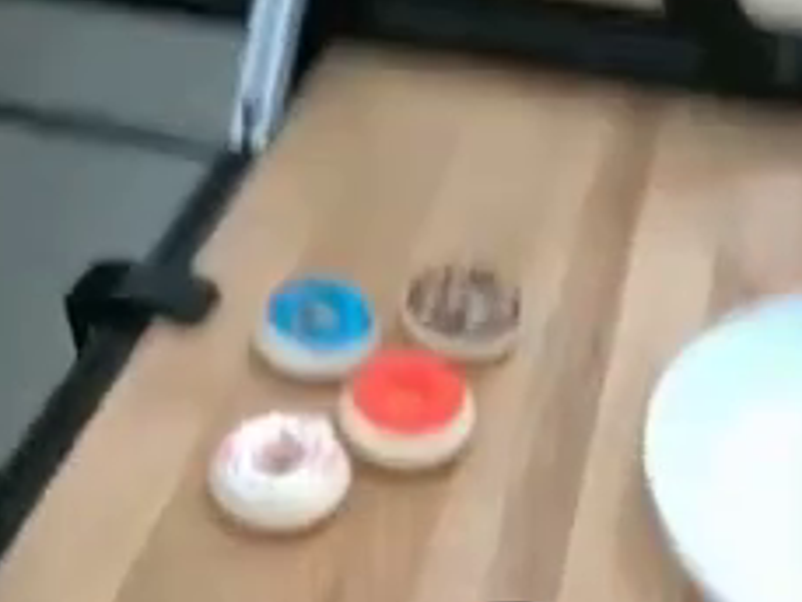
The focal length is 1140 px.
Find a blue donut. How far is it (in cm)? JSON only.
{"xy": [320, 306], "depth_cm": 44.4}
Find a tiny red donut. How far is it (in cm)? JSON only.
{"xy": [404, 390], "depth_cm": 41.1}
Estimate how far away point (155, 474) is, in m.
0.40
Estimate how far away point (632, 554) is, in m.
0.38
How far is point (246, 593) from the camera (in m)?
0.37
